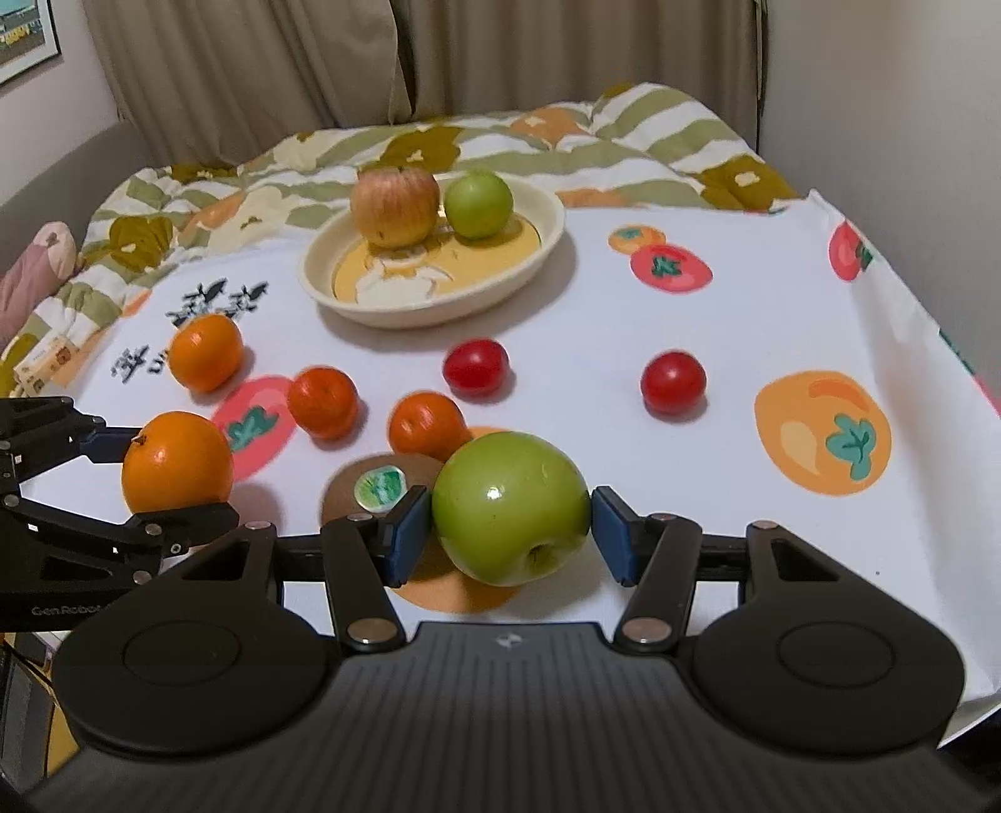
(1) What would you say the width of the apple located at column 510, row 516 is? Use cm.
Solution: About 4.5 cm across.
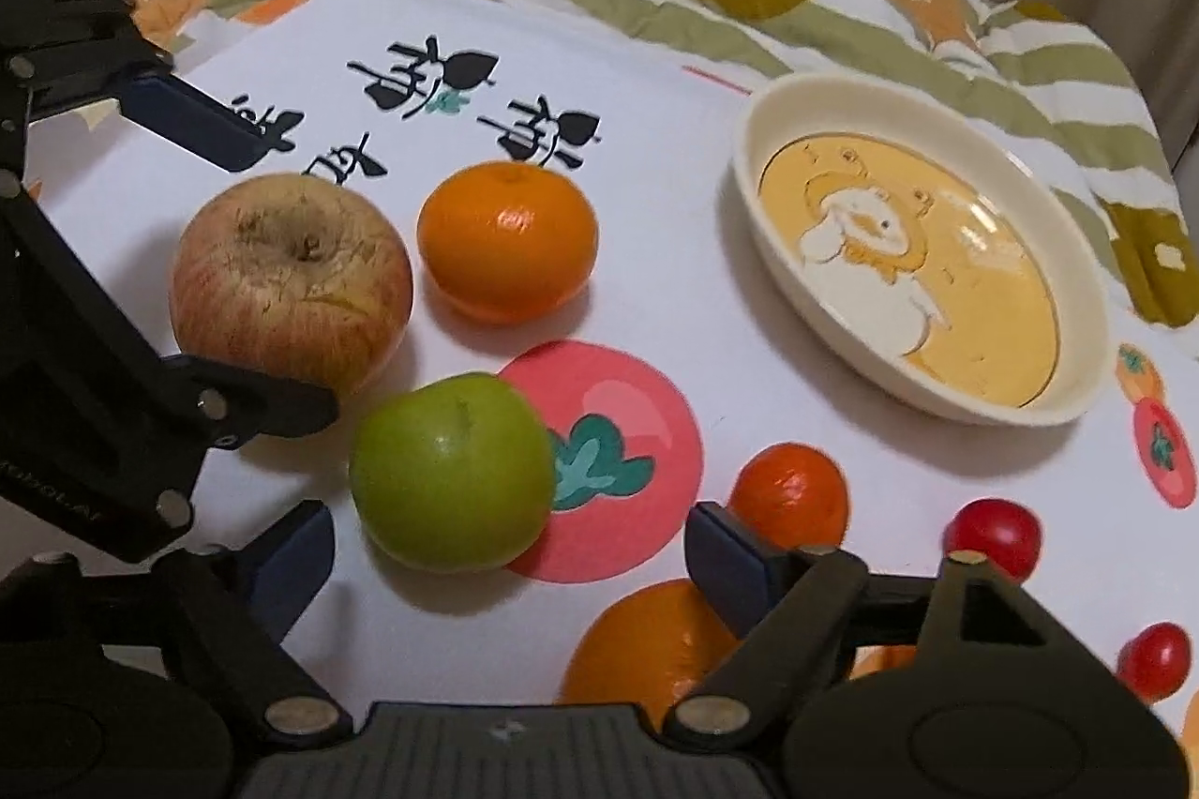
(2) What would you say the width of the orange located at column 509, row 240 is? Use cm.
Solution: About 5.7 cm across.
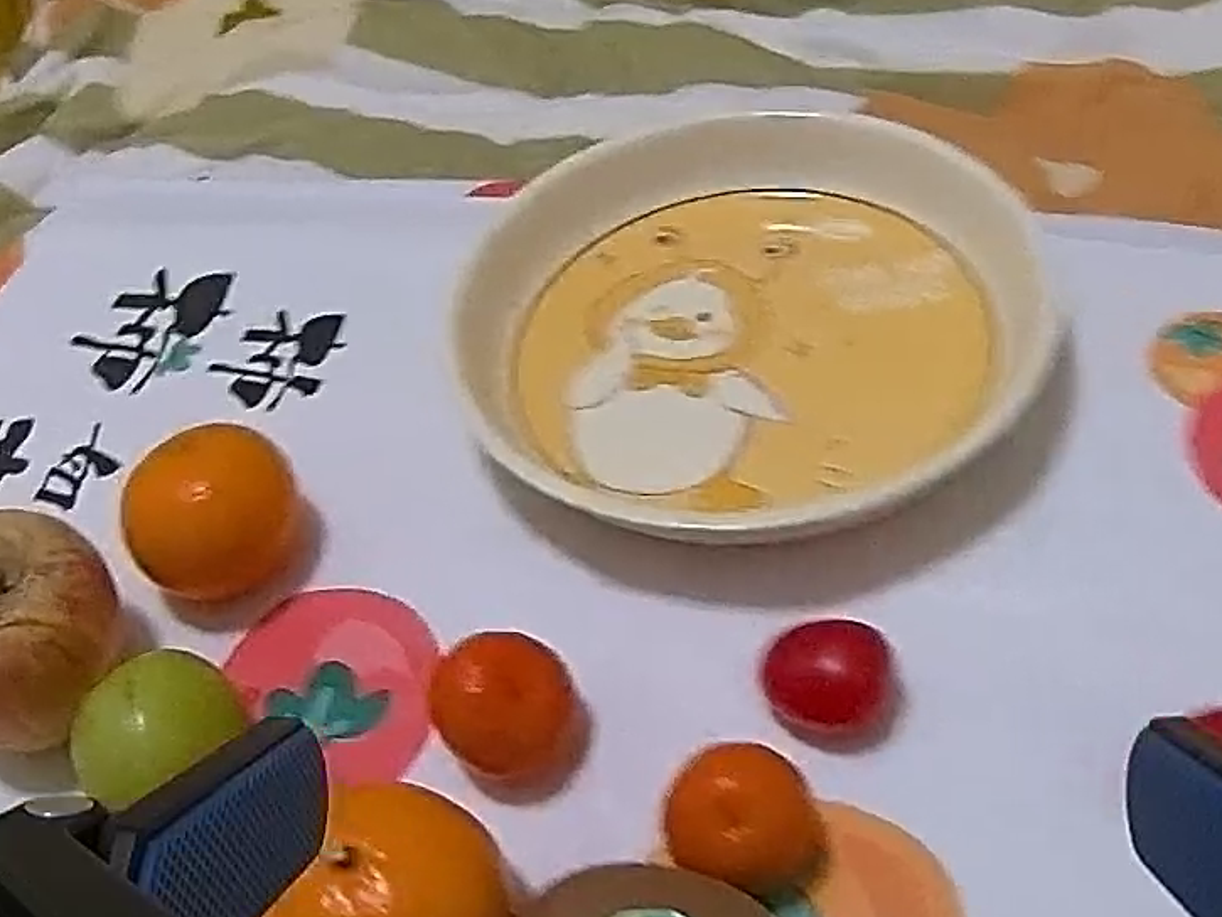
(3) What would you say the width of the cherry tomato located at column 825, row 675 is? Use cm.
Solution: About 3.7 cm across.
